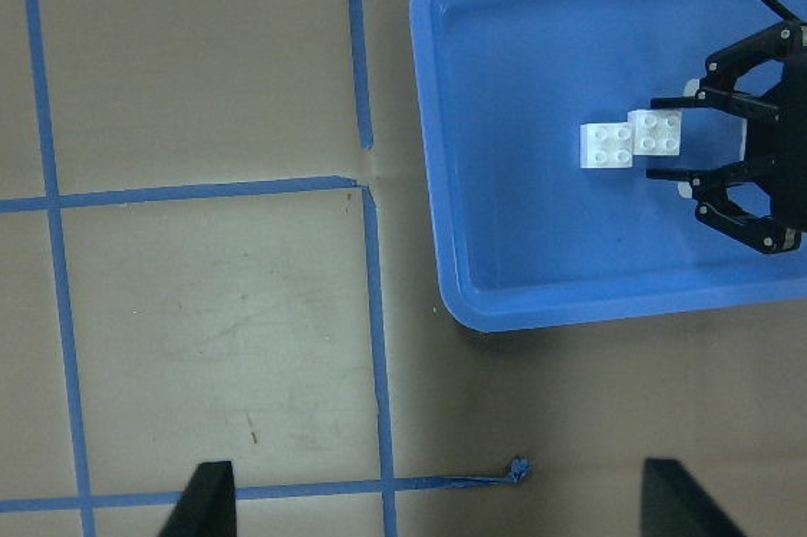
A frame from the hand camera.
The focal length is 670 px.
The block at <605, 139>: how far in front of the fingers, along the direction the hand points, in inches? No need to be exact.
Approximately 13 in.
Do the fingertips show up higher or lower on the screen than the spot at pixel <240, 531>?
Higher.
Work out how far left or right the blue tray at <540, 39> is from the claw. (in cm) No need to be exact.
Right by 10 cm.
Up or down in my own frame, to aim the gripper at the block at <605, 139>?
Up.
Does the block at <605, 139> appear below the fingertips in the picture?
No.
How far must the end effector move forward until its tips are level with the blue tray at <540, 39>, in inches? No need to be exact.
Approximately 14 in.
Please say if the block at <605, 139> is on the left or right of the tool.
Right.
